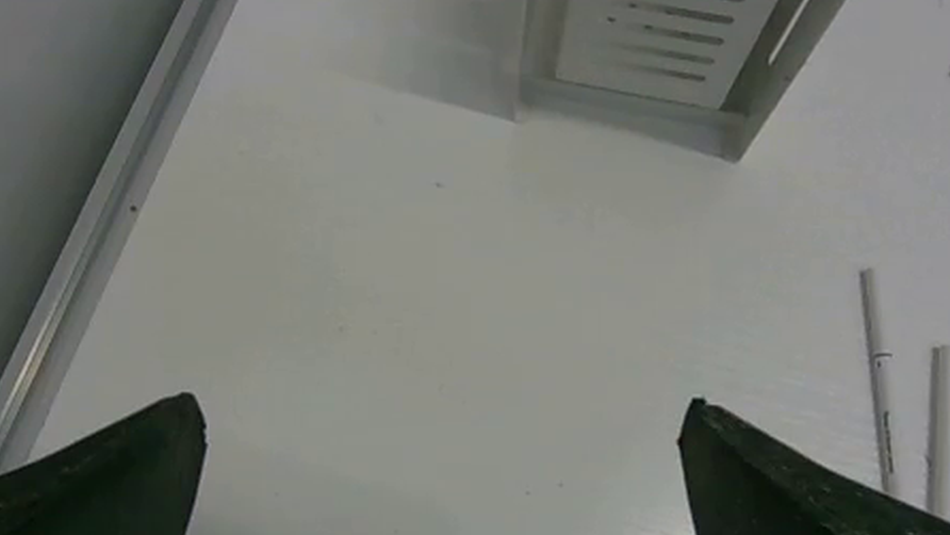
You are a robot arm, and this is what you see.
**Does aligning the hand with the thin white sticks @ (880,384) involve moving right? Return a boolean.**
true

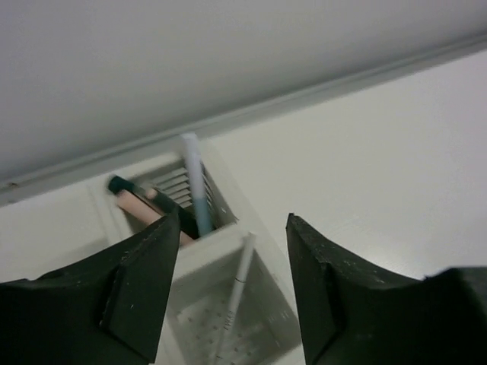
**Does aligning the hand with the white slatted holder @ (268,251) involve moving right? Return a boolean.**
true

